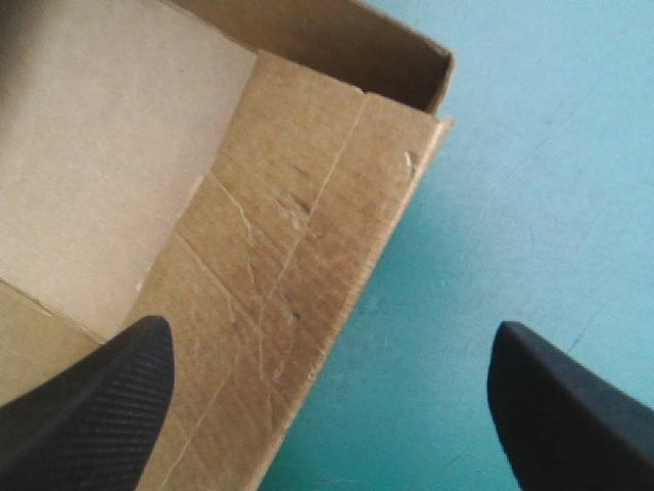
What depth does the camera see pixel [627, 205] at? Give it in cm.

About 24.2 cm.

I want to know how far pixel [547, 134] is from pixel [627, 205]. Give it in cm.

About 5.0 cm.

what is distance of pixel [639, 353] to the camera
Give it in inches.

About 9.7 in.

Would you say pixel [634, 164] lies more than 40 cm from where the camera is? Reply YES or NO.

NO.

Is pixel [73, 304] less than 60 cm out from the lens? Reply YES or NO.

YES.

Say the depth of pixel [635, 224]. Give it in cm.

About 24.2 cm.

